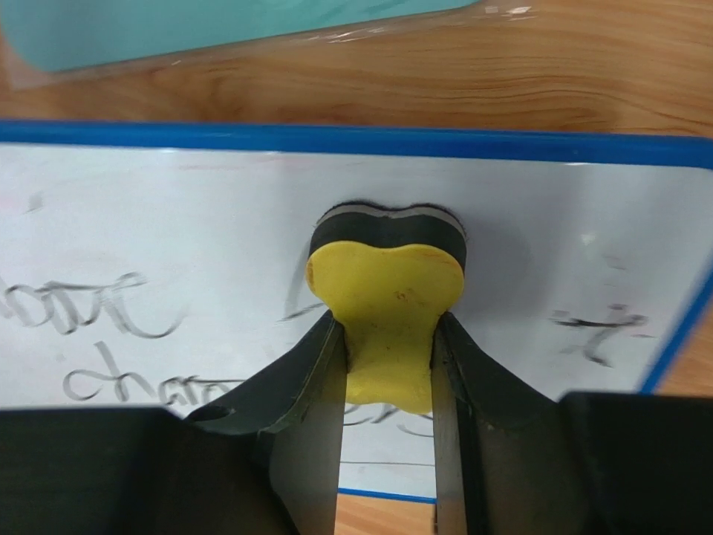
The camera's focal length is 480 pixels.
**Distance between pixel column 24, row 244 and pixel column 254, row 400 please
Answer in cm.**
~12 cm

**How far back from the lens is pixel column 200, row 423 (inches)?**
Close to 3 in.

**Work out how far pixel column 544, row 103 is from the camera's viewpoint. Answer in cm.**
Somewhere near 22 cm.

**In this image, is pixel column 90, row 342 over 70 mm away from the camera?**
Yes.

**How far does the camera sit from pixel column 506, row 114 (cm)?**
Somewhere near 22 cm.

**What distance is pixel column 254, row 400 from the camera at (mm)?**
82 mm, roughly.

